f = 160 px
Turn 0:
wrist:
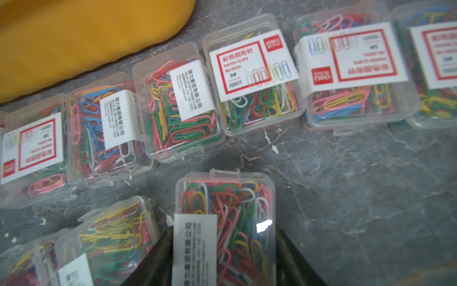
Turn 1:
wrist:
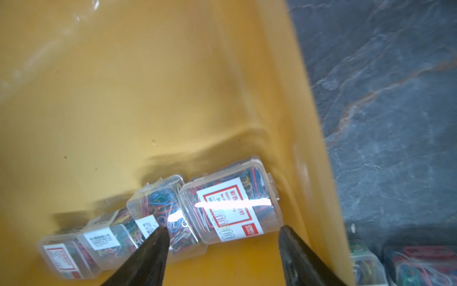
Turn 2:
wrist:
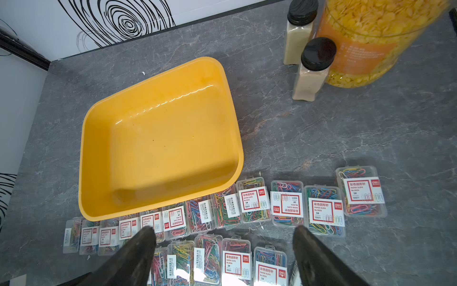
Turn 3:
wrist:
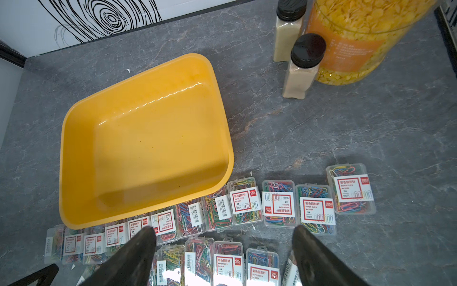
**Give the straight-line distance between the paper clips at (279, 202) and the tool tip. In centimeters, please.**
19.2

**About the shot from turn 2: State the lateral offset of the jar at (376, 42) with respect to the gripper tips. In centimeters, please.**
19.2 right

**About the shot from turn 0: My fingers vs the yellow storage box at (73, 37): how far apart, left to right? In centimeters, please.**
10.4 left

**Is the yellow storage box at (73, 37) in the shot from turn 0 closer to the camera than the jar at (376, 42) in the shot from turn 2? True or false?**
True

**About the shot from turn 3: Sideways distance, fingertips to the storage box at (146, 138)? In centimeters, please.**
18.1 left

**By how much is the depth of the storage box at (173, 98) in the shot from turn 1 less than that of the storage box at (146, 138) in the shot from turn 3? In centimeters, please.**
24.1

